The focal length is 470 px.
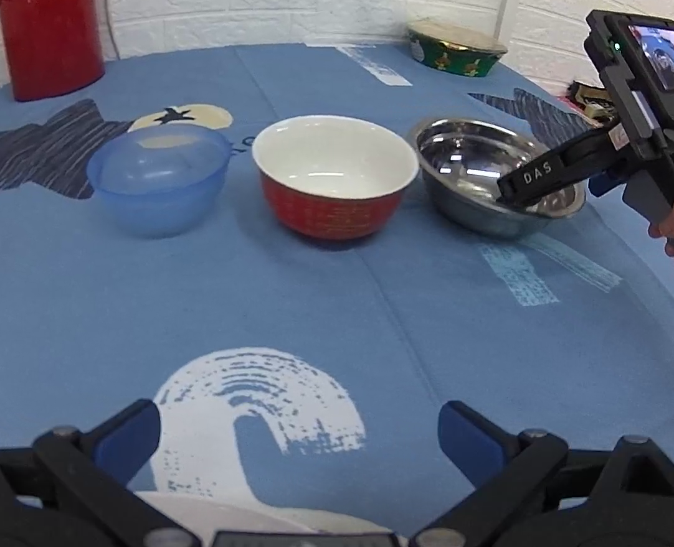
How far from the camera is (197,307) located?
0.256 m

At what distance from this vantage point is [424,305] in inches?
10.88

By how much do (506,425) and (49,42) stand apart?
2.015 feet

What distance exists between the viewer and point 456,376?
0.788 ft

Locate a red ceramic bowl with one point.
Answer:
(334,185)

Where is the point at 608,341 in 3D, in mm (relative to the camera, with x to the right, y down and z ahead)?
(183, 43, 272)

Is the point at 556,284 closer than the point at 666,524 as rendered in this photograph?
No

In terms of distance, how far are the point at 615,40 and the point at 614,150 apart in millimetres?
68

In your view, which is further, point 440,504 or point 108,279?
point 108,279

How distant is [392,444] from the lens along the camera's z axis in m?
0.209

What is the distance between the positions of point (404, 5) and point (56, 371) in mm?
729

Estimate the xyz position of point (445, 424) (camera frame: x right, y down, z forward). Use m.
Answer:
(0.032, 0.043, 0.127)

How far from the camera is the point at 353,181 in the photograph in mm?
342

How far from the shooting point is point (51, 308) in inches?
9.49

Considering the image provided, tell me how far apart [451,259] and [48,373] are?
26.0 cm

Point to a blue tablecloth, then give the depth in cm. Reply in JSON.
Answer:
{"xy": [43, 315], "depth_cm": 23.6}

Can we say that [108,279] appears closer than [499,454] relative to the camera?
No

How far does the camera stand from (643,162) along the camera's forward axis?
224 millimetres

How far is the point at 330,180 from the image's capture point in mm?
341

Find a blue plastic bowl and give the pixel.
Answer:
(159,182)
